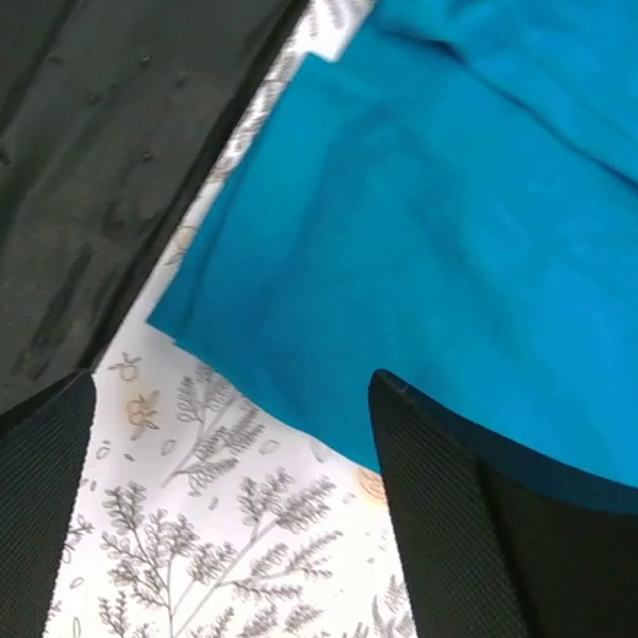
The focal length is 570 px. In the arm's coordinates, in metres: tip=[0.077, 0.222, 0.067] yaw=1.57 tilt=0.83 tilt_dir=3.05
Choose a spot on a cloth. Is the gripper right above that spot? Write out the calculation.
Cloth: pixel (461, 226)
Spot straight below the gripper: (218, 357)
Gap right in the picture ~ 0.087 m
Gap up in the picture ~ 0.046 m
Picture right, in the arm's axes = (cos(yaw), sin(yaw)) = (cos(1.57), sin(1.57)) = (0.001, 1.000)
Picture up, in the arm's axes = (-sin(yaw), cos(yaw)) = (-1.000, 0.001)
Move = gap right * picture right + gap up * picture up = 0.087 * (0.001, 1.000) + 0.046 * (-1.000, 0.001) = (-0.046, 0.087) m
New position = tip + move = (0.077, 0.222) + (-0.046, 0.087) = (0.031, 0.309) m
Length of the move = sqrt((-0.046)**2 + 0.087**2) = 0.098 m
Lined up (within 0.02 m)? 0.098 >= 0.02, so no
